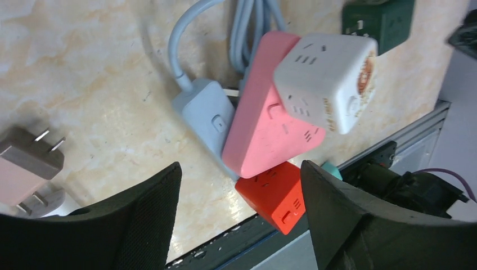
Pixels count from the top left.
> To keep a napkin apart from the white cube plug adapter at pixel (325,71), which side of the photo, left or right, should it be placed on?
left
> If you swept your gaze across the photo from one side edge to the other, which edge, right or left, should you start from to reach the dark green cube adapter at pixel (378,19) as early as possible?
right
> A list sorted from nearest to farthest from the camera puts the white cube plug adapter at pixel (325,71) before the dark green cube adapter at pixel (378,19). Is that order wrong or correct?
correct
